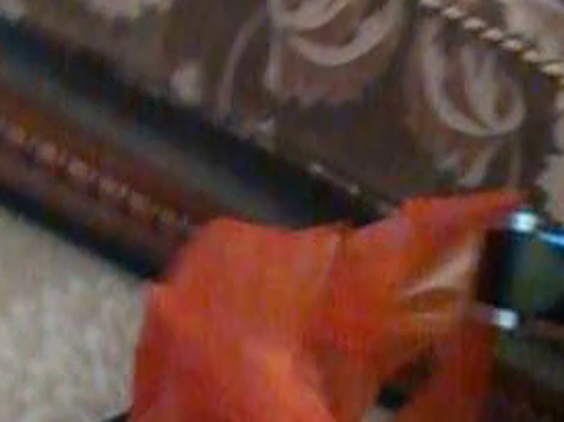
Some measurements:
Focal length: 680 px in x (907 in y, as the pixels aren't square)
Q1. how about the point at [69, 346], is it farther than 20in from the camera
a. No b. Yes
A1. b.

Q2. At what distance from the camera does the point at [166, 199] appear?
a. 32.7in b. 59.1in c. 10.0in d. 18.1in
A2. a.

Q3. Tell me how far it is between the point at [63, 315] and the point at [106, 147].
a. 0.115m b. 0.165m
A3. b.

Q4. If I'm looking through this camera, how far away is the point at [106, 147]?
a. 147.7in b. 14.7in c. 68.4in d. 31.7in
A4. d.

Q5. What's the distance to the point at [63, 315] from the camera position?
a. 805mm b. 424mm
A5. a.

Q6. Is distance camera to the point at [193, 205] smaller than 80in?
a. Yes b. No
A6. a.

